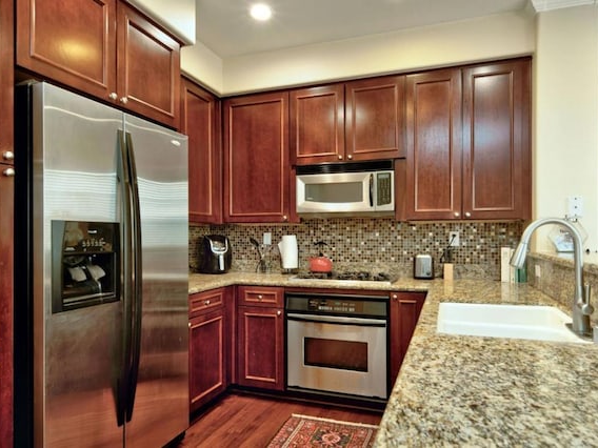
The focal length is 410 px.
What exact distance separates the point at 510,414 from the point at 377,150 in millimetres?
2404

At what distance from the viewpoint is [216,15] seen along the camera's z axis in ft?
8.66

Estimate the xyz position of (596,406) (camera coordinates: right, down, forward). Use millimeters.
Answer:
(561, 344, 768)

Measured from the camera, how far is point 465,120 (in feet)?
9.11

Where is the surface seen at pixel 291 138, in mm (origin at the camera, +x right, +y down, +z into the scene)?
(-61, -667, 3201)

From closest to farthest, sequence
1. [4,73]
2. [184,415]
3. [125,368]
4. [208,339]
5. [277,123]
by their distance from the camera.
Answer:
1. [4,73]
2. [125,368]
3. [184,415]
4. [208,339]
5. [277,123]

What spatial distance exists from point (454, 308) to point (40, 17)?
208 cm

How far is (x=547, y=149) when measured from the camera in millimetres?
2500

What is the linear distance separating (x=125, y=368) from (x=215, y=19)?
2.17 m

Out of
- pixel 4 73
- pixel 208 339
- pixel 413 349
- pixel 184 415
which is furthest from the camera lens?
pixel 208 339

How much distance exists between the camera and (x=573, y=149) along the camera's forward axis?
246 cm

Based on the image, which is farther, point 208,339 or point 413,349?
point 208,339

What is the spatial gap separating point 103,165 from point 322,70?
1902 millimetres

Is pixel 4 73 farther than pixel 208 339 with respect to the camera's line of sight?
No

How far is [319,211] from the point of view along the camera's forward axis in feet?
10.1

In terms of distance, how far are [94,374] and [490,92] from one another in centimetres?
278

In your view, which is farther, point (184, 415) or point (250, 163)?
point (250, 163)

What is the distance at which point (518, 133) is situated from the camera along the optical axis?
8.78 feet

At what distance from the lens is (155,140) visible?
1.99 metres

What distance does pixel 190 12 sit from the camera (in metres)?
2.37

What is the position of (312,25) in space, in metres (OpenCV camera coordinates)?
(0.09, -1.35, 2.79)

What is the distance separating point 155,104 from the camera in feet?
6.98

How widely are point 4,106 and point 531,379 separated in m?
1.75
